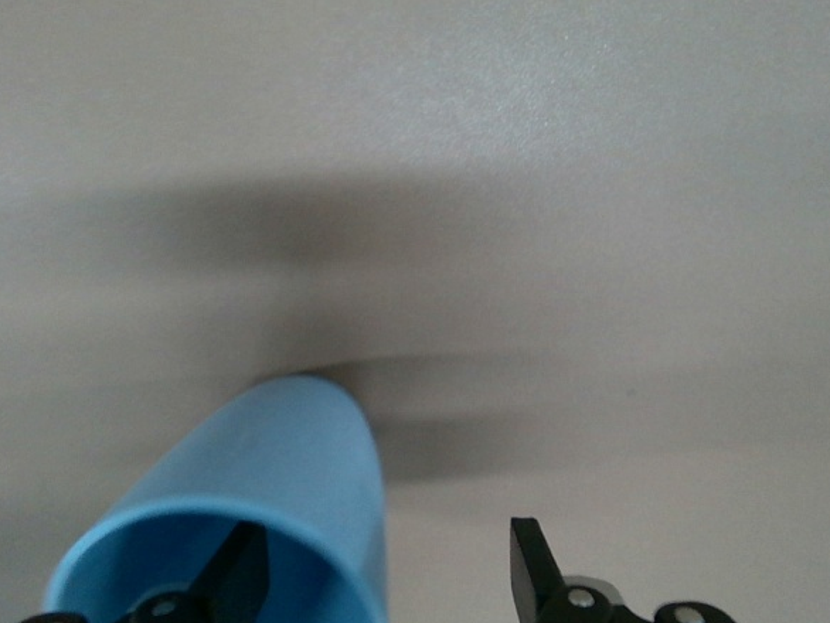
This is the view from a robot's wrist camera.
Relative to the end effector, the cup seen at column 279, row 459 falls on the left.
